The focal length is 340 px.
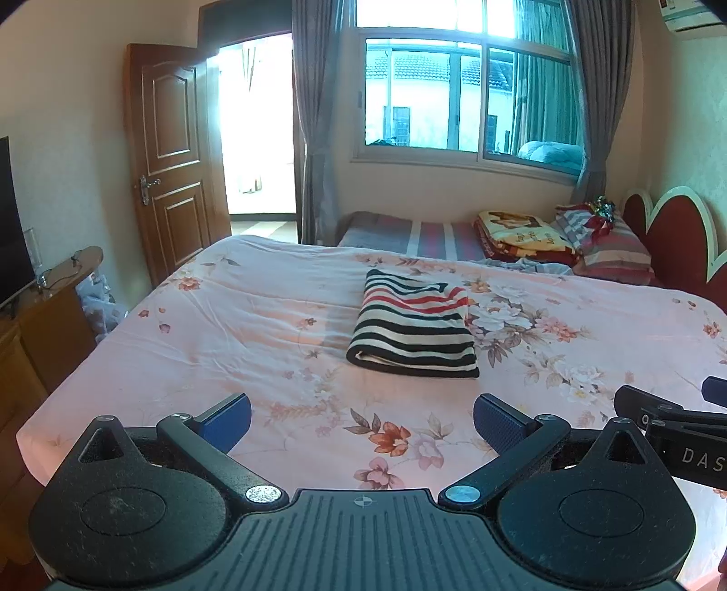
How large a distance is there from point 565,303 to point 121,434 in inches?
34.54

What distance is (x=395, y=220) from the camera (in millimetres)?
2181

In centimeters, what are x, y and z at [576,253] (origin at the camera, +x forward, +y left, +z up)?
(154.8, -113.0, 32.7)

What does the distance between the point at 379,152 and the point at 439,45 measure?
0.916 metres

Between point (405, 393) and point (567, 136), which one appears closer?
point (405, 393)

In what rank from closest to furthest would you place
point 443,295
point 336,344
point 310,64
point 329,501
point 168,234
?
point 329,501 < point 336,344 < point 443,295 < point 310,64 < point 168,234

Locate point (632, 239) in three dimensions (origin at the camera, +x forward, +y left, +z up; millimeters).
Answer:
(1401, -1457, 414)

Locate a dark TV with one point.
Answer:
(12, 222)

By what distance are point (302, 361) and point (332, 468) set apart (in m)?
0.215

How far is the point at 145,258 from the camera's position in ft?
6.317

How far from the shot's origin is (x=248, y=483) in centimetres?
6.5

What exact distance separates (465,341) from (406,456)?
24.3 cm

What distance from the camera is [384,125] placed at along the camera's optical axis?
2.120 metres

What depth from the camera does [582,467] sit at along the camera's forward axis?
0.063m

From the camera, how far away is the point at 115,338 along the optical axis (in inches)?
21.67

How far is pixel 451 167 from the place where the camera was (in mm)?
2052

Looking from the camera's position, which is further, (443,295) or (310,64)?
(310,64)

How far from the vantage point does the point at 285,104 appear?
3.052m

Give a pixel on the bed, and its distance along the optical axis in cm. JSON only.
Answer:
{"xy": [191, 327], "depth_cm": 60.9}
